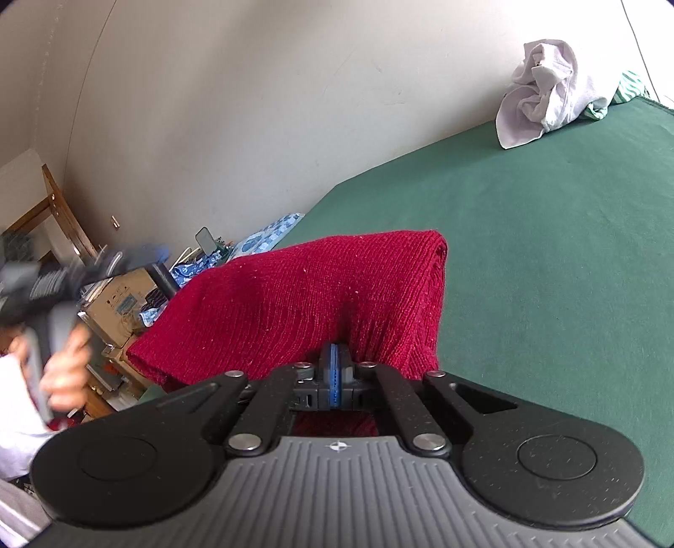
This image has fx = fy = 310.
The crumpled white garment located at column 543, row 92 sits 0.324 m from the camera.
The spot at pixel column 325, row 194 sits 0.809 m from the camera.
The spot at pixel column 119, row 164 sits 1.142 m from the camera.
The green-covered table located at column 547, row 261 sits 0.213 m from the camera.
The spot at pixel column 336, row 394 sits 0.099 m from the camera.
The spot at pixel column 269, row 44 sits 0.656 m from the camera.
